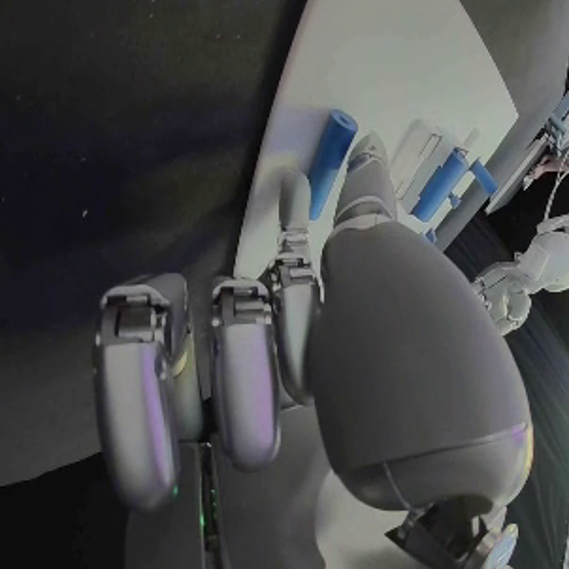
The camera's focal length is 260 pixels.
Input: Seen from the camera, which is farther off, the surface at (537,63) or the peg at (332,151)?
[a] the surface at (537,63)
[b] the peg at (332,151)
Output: a
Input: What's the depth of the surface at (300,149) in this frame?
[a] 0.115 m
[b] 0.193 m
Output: a
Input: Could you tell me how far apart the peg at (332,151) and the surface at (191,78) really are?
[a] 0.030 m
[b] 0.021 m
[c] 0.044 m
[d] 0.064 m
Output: d
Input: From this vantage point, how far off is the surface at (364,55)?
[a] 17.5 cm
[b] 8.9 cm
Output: b
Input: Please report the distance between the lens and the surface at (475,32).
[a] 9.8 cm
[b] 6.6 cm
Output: a
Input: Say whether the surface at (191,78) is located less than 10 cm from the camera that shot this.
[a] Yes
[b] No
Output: a
